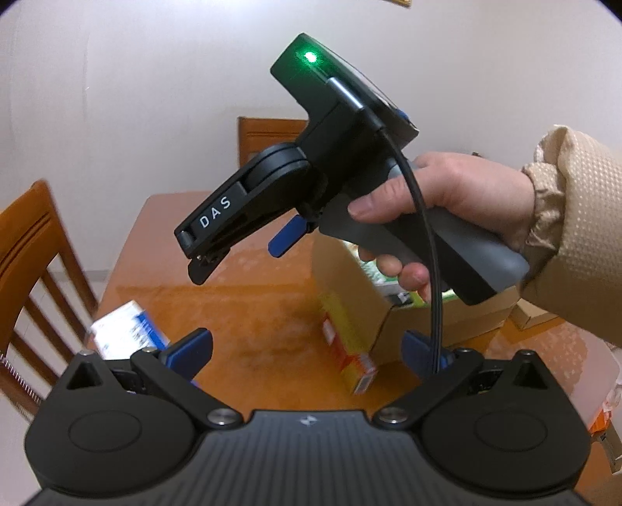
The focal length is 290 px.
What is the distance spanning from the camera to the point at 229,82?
98.4 cm

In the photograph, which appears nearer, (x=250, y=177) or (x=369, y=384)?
(x=250, y=177)

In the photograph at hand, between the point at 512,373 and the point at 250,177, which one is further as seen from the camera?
the point at 250,177

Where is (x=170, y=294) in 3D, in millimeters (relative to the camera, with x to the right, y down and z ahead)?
(-197, 45, 386)

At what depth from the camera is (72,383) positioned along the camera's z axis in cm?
6.3

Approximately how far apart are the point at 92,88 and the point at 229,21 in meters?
0.624

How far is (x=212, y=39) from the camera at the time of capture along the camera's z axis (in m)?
0.850

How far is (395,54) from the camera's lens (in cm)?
105.5

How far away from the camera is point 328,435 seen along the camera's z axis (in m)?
0.054

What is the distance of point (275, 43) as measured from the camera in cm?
92.5

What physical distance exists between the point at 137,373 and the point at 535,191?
0.224 meters

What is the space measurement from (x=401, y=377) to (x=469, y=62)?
5.356 ft

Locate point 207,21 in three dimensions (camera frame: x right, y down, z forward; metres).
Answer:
(-0.386, -0.930, 0.795)

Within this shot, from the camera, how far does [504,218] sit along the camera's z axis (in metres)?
0.147

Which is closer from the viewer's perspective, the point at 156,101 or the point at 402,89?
the point at 156,101

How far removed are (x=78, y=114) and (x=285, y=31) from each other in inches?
36.97

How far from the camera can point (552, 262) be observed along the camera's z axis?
14.1 cm

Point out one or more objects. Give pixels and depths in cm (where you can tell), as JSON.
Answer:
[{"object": "tan sleeve", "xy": [575, 234]}, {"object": "orange table", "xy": [248, 311], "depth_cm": 38.8}]
